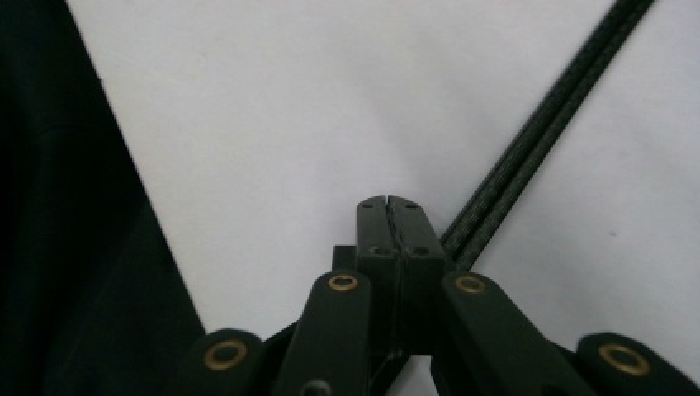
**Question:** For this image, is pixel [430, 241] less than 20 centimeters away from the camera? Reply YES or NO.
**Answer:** YES

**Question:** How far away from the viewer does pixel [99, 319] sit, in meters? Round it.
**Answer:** 0.18 meters

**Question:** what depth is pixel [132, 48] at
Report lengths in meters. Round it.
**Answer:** 0.14 meters

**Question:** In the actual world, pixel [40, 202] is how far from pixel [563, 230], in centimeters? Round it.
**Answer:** 25 centimeters

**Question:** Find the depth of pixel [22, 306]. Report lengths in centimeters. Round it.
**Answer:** 18 centimeters

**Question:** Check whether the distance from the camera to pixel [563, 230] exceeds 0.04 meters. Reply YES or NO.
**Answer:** YES

